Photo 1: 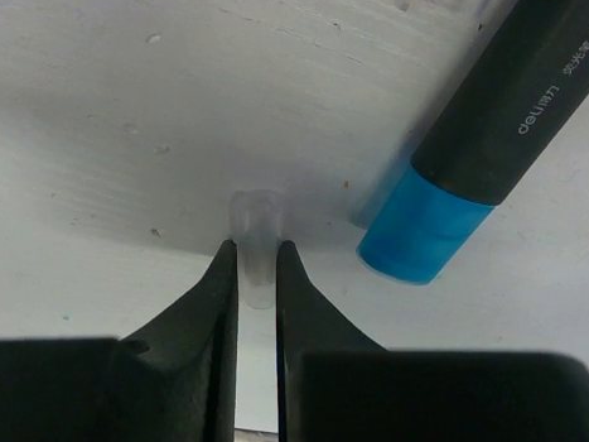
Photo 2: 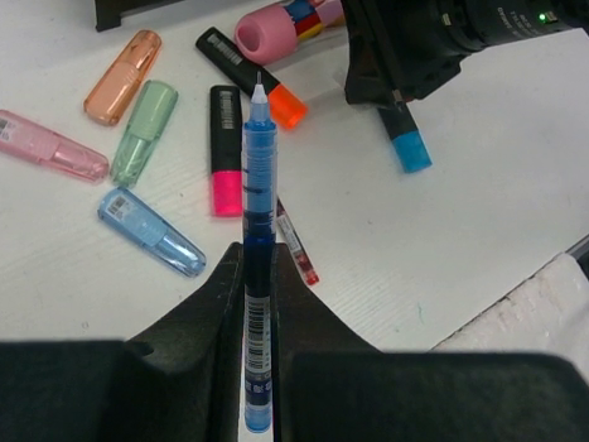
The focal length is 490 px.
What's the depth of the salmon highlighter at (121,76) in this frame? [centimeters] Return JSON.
{"value_cm": 35.8}

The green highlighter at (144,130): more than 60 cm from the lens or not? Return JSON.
{"value": false}

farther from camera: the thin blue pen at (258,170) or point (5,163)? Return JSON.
{"value": "point (5,163)"}

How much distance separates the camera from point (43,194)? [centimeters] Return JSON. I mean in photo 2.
{"value_cm": 33.8}

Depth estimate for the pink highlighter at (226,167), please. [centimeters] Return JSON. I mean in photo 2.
{"value_cm": 36.7}

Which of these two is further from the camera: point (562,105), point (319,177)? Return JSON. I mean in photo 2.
{"value": "point (562,105)"}

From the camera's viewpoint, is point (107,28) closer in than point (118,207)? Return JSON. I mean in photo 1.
{"value": true}

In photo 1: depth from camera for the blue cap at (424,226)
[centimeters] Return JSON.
{"value_cm": 12.8}

